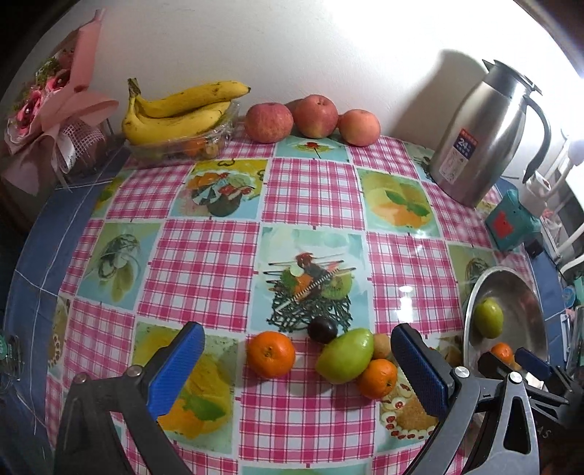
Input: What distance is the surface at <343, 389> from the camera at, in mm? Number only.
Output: 177
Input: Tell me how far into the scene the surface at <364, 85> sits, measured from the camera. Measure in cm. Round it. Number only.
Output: 30
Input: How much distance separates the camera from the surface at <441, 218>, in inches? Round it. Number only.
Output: 11
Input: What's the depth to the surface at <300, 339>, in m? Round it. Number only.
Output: 0.20
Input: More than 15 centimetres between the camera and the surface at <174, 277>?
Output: yes
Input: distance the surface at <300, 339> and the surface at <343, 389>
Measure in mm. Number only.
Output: 63
